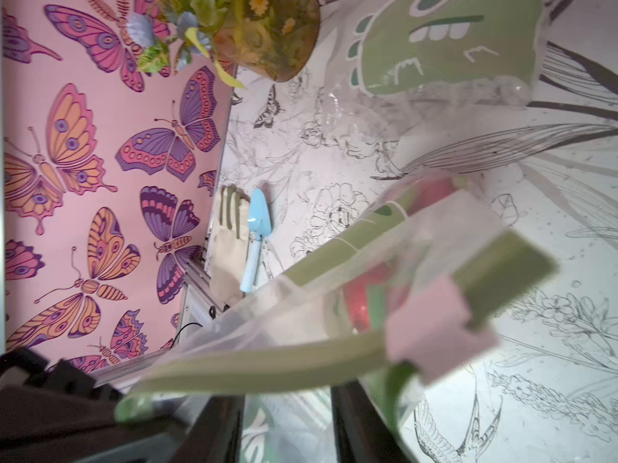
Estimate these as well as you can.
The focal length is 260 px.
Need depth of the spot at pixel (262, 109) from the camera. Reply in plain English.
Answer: 53.0cm.
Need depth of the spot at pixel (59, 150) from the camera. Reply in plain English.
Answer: 45.4cm.
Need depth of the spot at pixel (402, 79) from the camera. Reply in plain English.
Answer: 26.1cm.
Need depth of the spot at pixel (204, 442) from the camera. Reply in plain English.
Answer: 6.0cm.
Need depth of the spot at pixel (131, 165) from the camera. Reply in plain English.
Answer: 55.2cm.
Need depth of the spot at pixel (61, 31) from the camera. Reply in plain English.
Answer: 40.8cm.
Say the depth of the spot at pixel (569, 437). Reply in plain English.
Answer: 27.0cm.
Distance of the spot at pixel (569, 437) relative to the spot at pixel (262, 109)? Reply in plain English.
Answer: It's about 59.8cm.
